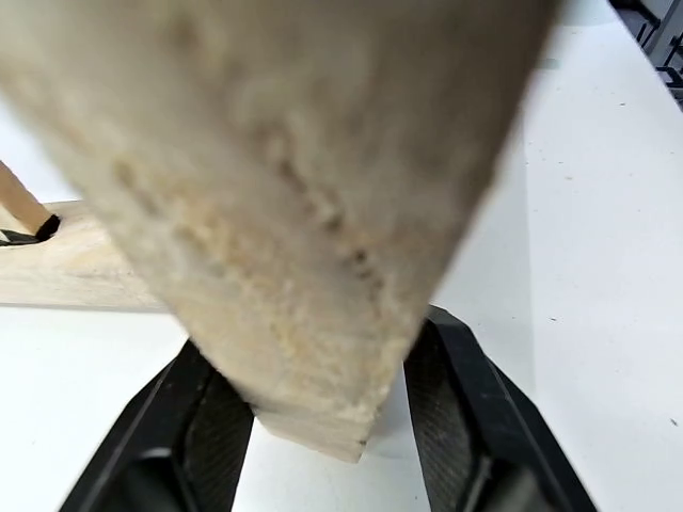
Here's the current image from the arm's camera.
> Quick one: the point at 551,344 or the point at 479,364, which is farther out from the camera? Answer in JSON.
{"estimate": "point at 551,344"}
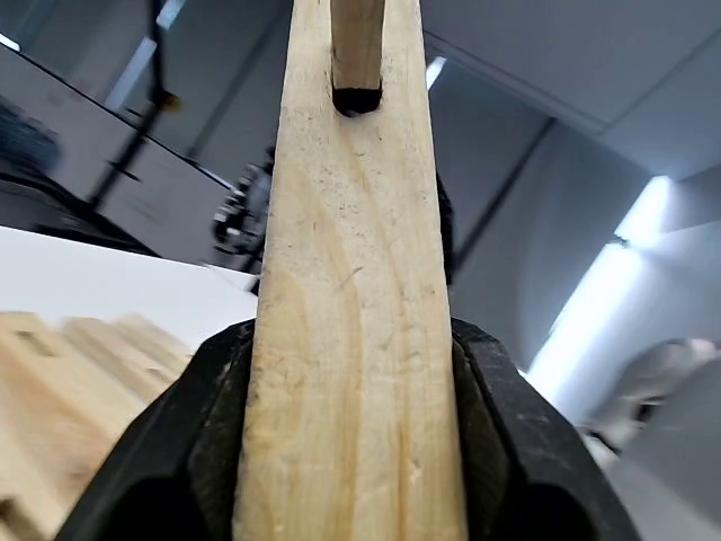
> Quick one: the point at 23,423 or the point at 670,519, which is farther out from the camera? Answer in JSON.
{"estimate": "point at 23,423"}
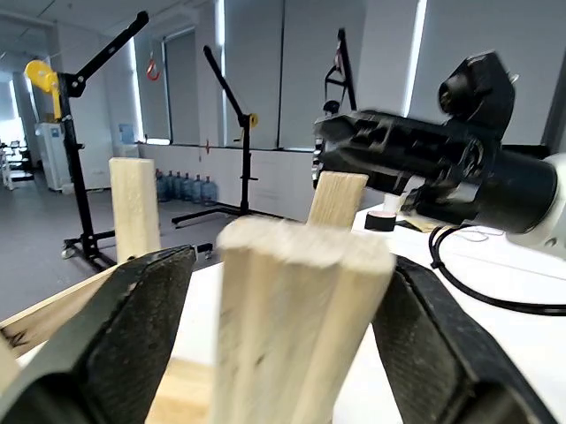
> Quick one: the point at 300,398 or the point at 156,306, which is farther out from the camera? Answer in JSON.
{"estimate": "point at 300,398"}
